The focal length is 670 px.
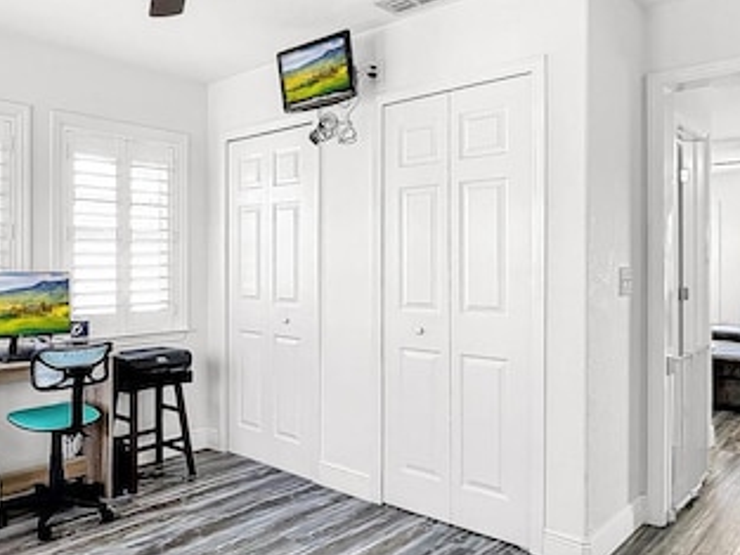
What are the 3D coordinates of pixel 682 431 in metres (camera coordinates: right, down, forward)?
(1.65, 0.83, 4.03)

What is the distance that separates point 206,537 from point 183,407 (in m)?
1.08

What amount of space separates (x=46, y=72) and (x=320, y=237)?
1.93 m

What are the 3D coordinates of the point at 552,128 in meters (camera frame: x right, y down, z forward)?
(0.79, -0.68, 3.22)

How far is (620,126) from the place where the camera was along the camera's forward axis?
3.45 metres

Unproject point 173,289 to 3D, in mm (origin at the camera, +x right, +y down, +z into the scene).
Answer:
(-1380, 82, 4503)

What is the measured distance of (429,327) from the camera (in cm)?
365

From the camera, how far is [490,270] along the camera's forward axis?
3.43m

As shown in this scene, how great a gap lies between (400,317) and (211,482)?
155 centimetres

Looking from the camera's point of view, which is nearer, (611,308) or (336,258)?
(611,308)

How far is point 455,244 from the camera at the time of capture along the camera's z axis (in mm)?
3537

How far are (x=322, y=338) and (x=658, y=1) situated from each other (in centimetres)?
251

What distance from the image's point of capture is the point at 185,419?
4136 millimetres

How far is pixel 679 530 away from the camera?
374cm

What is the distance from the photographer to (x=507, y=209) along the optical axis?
11.1ft

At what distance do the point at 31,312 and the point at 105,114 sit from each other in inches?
55.6

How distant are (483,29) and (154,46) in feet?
6.27

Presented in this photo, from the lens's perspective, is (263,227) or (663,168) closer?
(663,168)

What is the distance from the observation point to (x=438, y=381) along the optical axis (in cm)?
362

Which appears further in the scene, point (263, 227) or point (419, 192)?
point (263, 227)

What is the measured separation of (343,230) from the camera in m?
4.00
